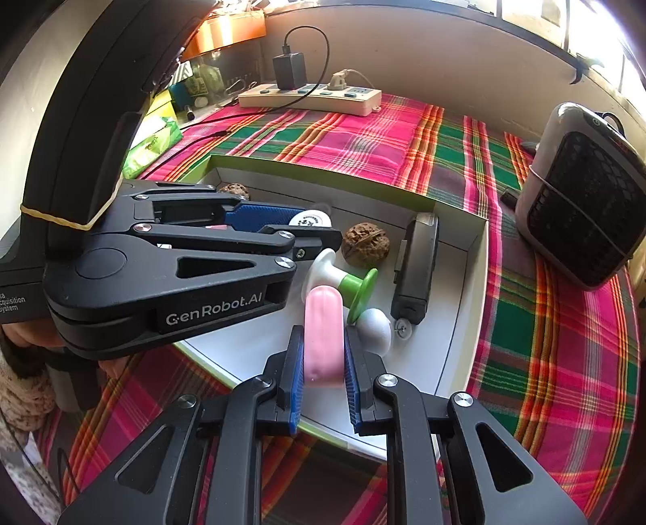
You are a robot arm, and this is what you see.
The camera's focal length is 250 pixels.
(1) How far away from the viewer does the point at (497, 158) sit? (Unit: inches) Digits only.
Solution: 9.4
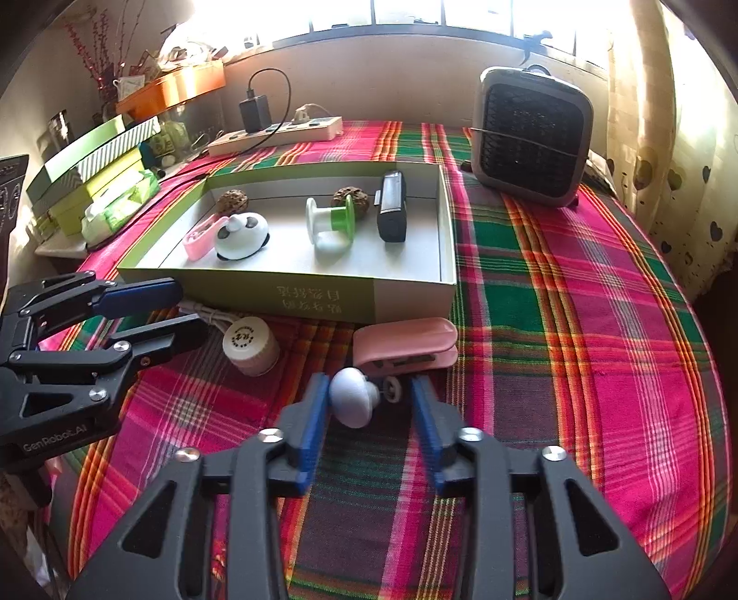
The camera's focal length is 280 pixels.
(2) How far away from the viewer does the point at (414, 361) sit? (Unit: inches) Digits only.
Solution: 4.9
